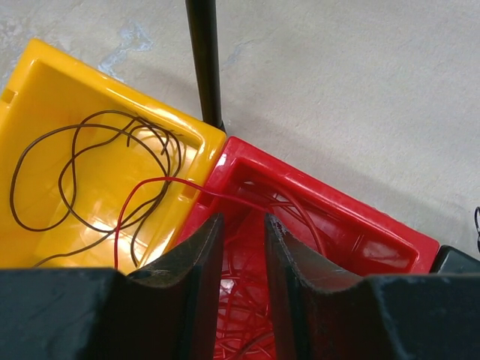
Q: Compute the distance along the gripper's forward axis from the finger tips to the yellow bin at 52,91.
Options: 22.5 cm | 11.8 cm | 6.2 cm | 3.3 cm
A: 6.2 cm
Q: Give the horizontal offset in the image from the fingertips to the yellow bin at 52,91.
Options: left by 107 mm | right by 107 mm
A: left by 107 mm
